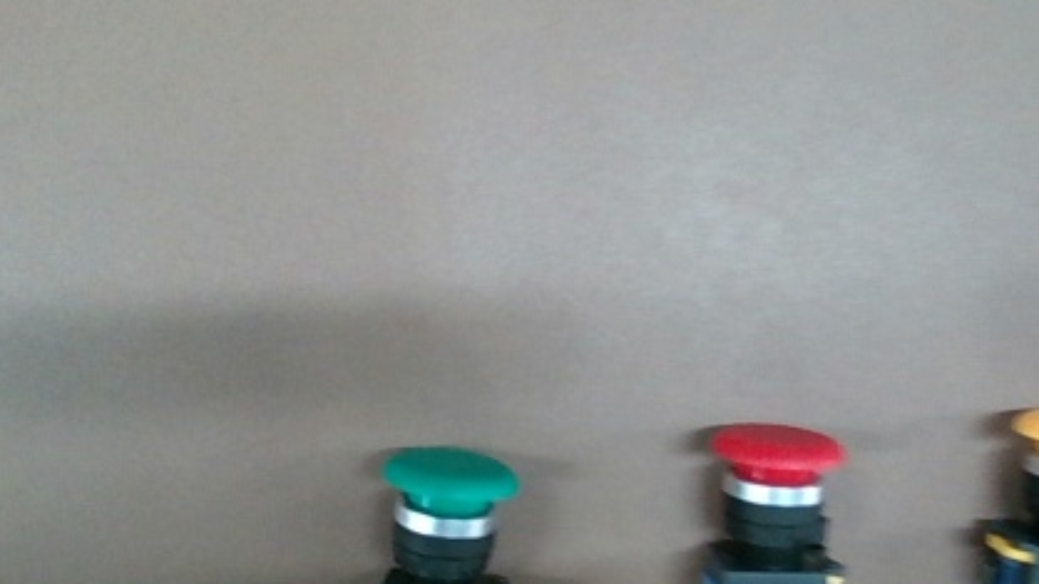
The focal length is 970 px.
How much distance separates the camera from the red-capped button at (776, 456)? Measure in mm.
267 mm
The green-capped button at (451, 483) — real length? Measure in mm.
35 mm
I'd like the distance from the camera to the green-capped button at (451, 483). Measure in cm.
26.0 cm
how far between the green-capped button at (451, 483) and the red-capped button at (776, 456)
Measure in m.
0.089 m
